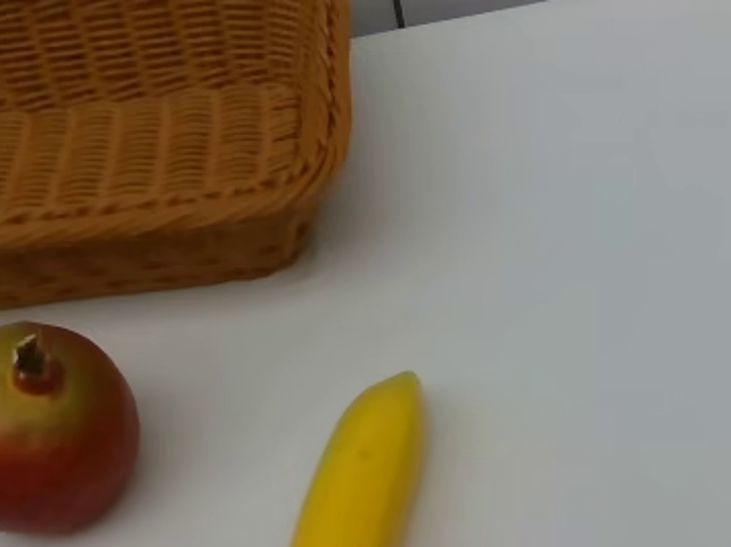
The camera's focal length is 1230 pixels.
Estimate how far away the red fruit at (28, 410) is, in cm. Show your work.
Physical span ≈ 7.2 cm
Edges: (28, 323), (28, 531)
Apparent span = 531 - 323 = 208 px
Depth = focal length · physical span / apparent span = 1230 · 7.2 / 208 = 42.6 cm
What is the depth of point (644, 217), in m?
0.537
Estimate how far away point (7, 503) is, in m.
0.418
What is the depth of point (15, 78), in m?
0.629
